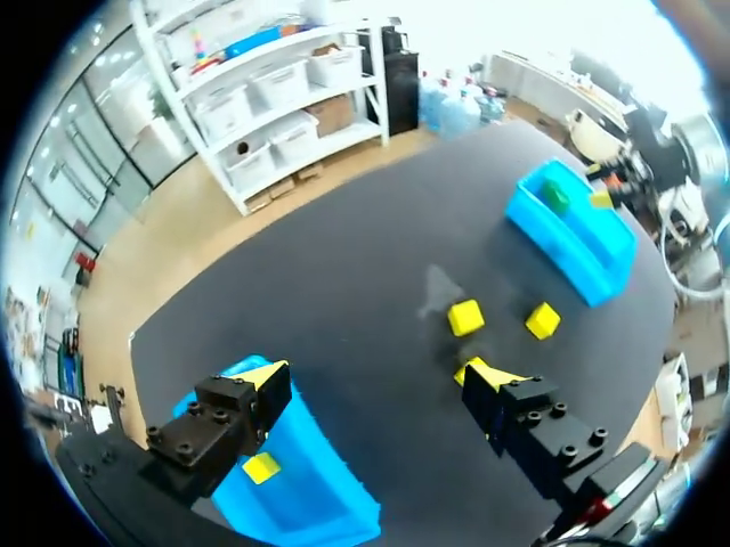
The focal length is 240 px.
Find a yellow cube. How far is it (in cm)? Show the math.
Position in the image: (464, 313)
Edge pixels: (460, 303), (470, 332)
Apparent size = √((470 - 460)² + (332 - 303)²) = 31 px
Actual size ≈ 3.4 cm
Depth = focal length × actual size / apparent size = 240 × 3.4 / 31 = 26.3 cm
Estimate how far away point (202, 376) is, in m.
0.268
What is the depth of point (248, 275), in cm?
33.6
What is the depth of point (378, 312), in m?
0.297
